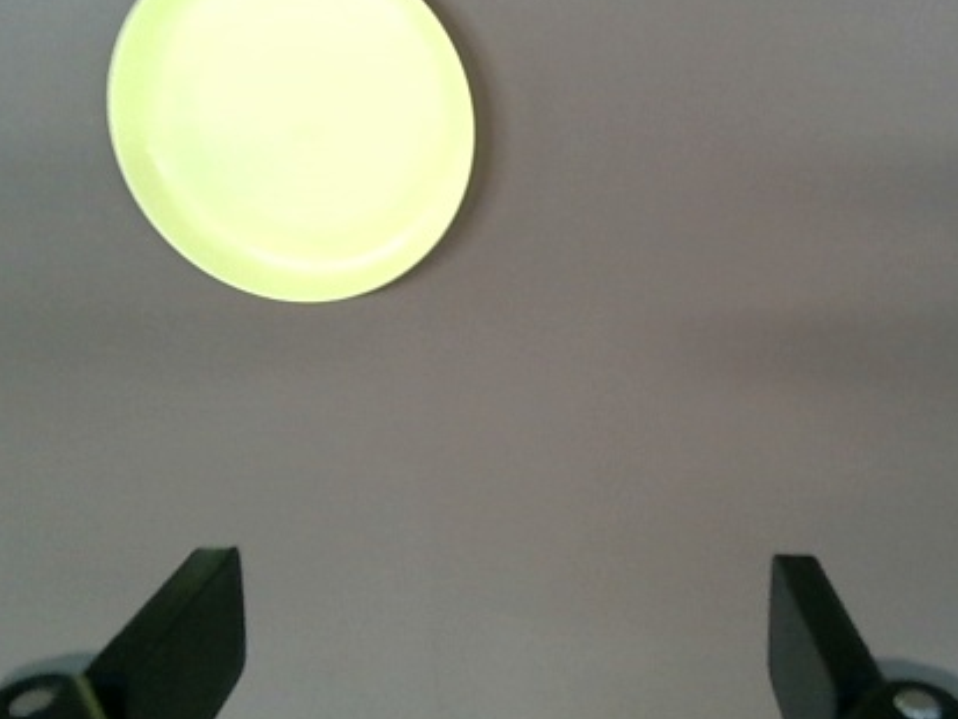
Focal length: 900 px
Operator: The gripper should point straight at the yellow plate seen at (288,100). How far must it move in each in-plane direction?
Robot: Adjust 13.5 cm left and 10.1 cm up.
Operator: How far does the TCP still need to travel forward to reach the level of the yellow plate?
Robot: Looks like 31.4 cm.
